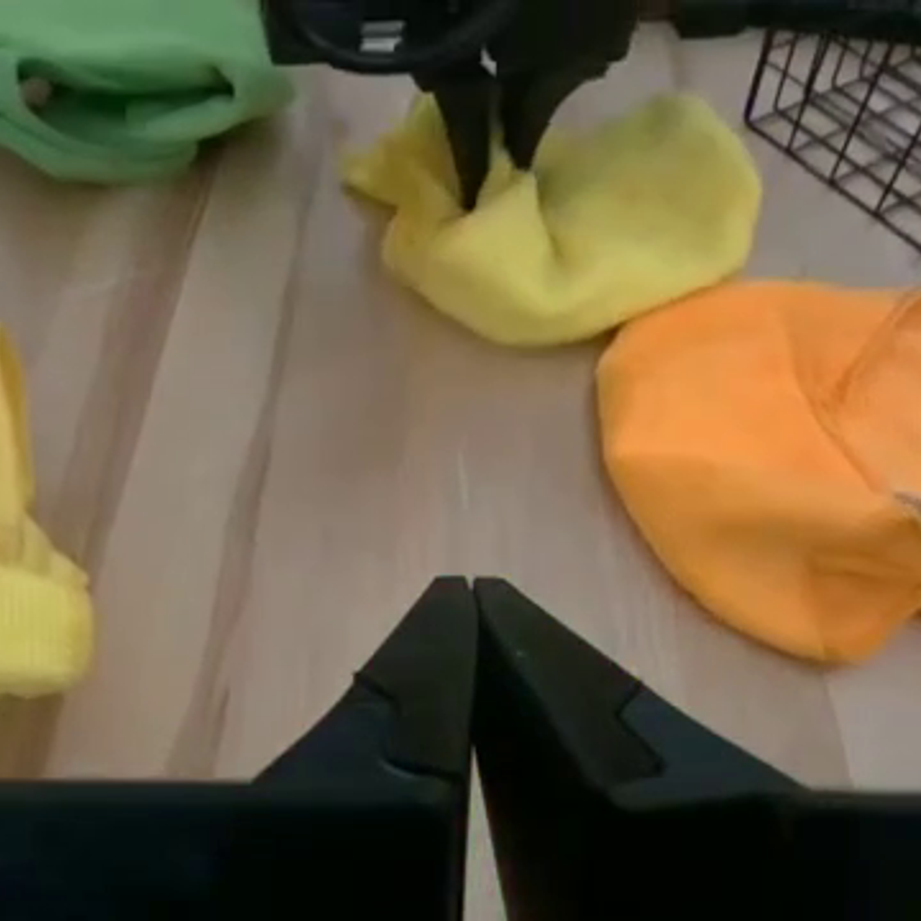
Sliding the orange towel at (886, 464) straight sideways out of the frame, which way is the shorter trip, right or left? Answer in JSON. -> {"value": "right"}
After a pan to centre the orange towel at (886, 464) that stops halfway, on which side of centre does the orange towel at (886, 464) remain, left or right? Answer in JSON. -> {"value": "right"}
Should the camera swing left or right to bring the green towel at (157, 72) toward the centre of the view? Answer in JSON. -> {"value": "left"}
